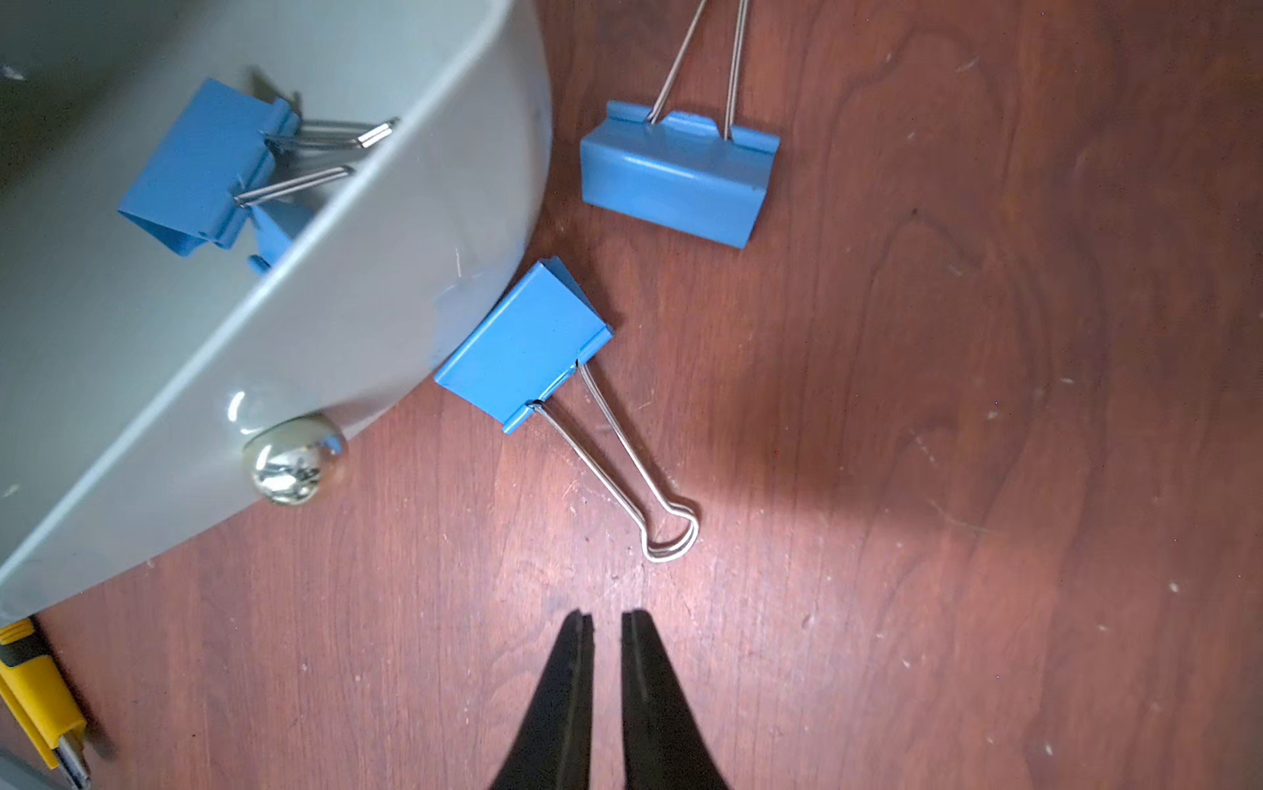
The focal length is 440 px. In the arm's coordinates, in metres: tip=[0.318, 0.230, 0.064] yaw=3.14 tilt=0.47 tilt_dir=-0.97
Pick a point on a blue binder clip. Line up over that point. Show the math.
Blue binder clip: pixel (541, 333)
Where the gripper would land: (662, 538)
Error right in the picture ≈ -0.036 m
Error up in the picture ≈ 0.064 m
Picture right, in the arm's axes = (cos(yaw), sin(yaw)) = (cos(3.14), sin(3.14)) = (-1.000, 0.002)
Picture up, in the arm's axes = (-sin(yaw), cos(yaw)) = (-0.002, -1.000)
Move = error right × picture right + error up × picture up = -0.036 × (-1.000, 0.002) + 0.064 × (-0.002, -1.000) = (0.036, -0.064) m
Target = tip + move = (0.318, 0.230) + (0.036, -0.064) = (0.354, 0.166) m
Length of the move = √(0.036² + (-0.064)²) = 0.073 m
Lined up before the move (within 0.02 m)? 0.073 ≥ 0.02, so no
